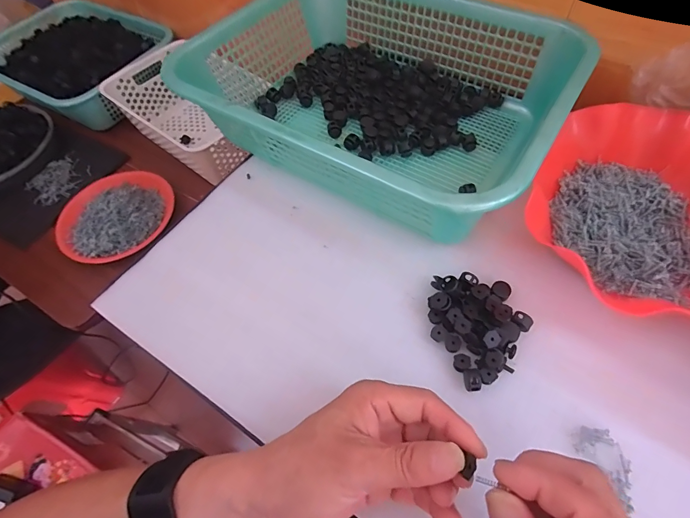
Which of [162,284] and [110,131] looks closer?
[162,284]

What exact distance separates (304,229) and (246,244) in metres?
0.065

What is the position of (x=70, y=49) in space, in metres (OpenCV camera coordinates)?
(-0.631, -0.488, 0.915)

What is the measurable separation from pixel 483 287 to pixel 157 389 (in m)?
1.018

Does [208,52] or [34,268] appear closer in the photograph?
[208,52]

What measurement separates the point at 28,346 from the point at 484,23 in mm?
986

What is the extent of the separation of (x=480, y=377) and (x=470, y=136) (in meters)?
0.263

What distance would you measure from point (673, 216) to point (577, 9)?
0.776ft

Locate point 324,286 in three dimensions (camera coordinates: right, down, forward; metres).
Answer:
(-0.020, 0.029, 0.402)

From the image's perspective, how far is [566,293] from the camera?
1.081ft

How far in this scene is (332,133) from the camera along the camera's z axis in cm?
44.5

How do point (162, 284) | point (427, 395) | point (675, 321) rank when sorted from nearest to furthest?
point (427, 395), point (675, 321), point (162, 284)

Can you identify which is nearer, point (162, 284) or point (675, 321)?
point (675, 321)

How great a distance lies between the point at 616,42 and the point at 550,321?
0.302 metres

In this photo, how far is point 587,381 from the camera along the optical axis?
0.288 metres

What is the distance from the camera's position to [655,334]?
0.958 ft

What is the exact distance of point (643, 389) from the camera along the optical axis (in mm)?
278

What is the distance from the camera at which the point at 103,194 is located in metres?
0.720

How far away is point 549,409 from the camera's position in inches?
11.20

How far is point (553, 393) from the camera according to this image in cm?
28.9

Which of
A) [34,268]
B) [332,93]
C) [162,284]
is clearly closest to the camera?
[162,284]

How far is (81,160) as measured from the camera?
796mm

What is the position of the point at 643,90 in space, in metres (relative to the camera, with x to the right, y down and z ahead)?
(0.304, -0.172, 0.355)
